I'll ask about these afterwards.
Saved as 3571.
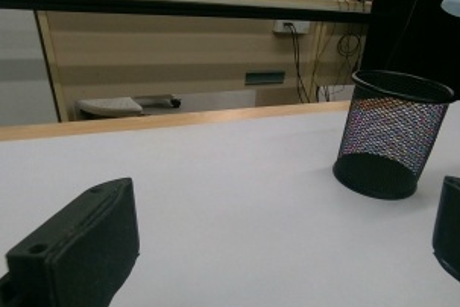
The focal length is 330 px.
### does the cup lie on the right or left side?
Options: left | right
right

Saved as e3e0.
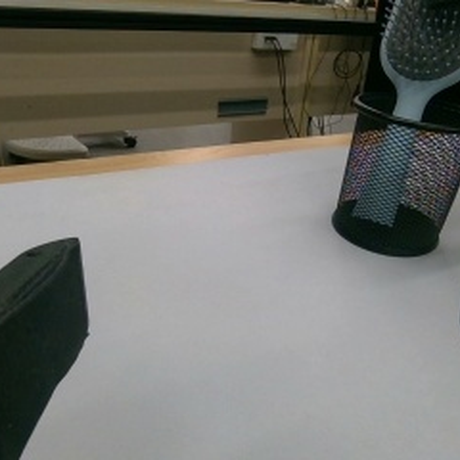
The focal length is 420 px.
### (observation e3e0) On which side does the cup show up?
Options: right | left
right

